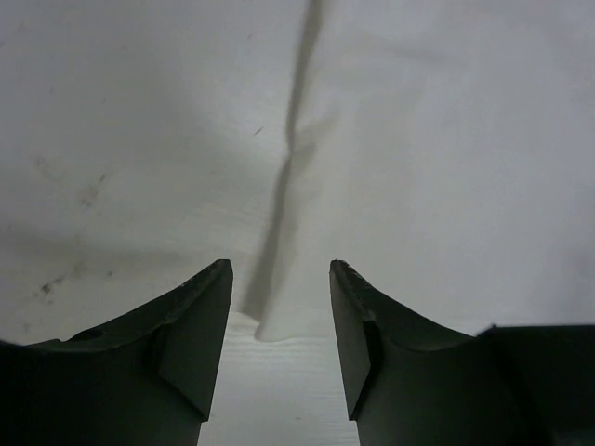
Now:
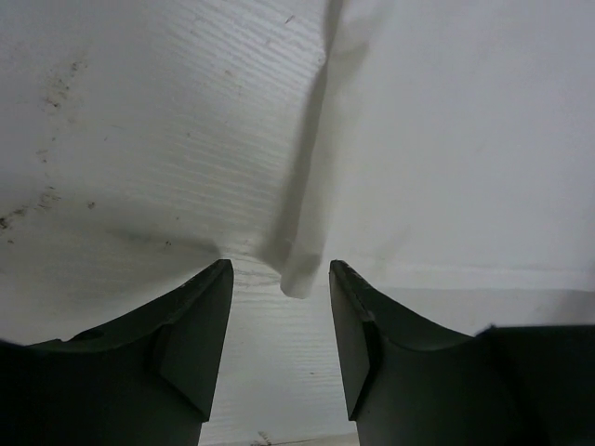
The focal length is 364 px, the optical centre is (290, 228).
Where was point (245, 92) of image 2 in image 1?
[224, 186]
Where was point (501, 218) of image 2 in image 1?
[464, 272]
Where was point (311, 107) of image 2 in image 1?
[277, 192]
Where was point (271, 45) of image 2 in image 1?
[241, 151]
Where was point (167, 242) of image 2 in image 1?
hidden
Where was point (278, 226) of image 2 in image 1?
[256, 285]
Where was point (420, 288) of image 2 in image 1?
hidden
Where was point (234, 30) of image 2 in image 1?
[214, 144]
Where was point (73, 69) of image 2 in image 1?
[101, 180]
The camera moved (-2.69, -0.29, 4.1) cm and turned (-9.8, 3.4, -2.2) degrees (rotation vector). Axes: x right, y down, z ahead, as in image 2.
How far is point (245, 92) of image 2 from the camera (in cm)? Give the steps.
In image 1: (224, 186)
Lens distortion: small
Corrected for the turn = (224, 186) rotated by (9.8, -3.4, 2.2) degrees = (202, 117)
Disparity in x = 202 - 245 = -43 px
Pixels from centre = 202 - 290 = -88 px
Depth = (focal length × move right - pixels from centre × move ahead) / disparity = (364 × (-2.69) - (-88) × 4.1) / (-43) = (-979.16 - (-360.8)) / (-43) = -618.36 / (-43) = 14.4 cm
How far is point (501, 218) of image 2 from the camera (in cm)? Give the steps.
In image 1: (464, 272)
Lens distortion: small
Corrected for the turn = (464, 272) rotated by (9.8, -3.4, 2.2) degrees = (436, 215)
Disparity in x = 436 - 501 = -65 px
Pixels from centre = 436 - 290 = 146 px
Depth = (focal length × move right - pixels from centre × move ahead) / disparity = (364 × (-2.69) - 146 × 4.1) / (-65) = (-979.16 - 598.6) / (-65) = -1577.76 / (-65) = 24.3 cm
